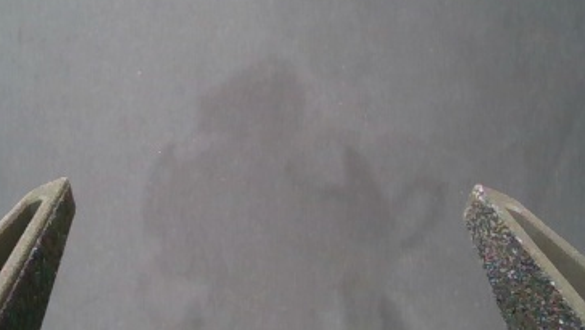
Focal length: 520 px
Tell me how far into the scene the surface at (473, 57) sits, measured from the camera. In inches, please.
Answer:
Approx. 12.4 in
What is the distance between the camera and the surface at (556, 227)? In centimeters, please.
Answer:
Approx. 28.6 cm
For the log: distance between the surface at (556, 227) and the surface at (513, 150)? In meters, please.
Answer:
Approx. 0.046 m
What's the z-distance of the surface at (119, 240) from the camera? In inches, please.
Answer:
Approx. 11.2 in
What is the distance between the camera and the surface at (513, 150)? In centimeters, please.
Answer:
Approx. 29.8 cm
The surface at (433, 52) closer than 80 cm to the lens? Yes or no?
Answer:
Yes
